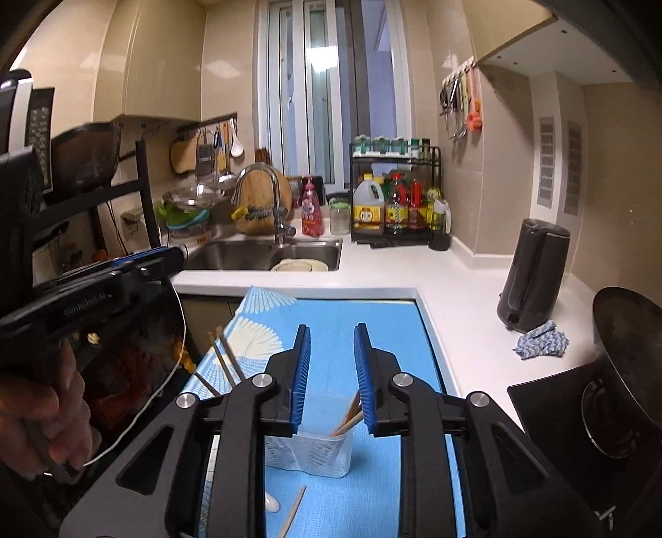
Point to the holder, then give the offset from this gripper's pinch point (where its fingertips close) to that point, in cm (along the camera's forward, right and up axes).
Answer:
(314,453), offset (12.6, -2.1, -18.8)

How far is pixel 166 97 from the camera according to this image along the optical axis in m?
0.743

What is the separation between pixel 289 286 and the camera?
730mm

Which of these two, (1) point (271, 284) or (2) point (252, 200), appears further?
(2) point (252, 200)

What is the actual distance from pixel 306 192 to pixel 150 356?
94.6 centimetres

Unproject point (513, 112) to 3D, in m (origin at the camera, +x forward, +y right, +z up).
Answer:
(0.527, 0.580, 0.503)

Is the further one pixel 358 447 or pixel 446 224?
pixel 446 224

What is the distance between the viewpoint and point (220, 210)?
120.4 cm

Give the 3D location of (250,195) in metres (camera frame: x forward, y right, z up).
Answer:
(1.027, -0.347, 0.326)

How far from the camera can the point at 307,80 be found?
1035 millimetres

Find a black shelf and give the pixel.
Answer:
(82,198)

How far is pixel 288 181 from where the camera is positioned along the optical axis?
114.5 centimetres

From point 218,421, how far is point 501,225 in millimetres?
892

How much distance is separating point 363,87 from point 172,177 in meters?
1.129

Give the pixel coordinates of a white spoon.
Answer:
[270,502]

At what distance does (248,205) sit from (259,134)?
0.429 meters

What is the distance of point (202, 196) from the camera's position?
1.034m

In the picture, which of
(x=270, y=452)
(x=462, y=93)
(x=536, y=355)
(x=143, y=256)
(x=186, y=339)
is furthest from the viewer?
(x=186, y=339)

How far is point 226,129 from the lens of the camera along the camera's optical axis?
1060 millimetres

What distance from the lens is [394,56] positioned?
2.967 ft
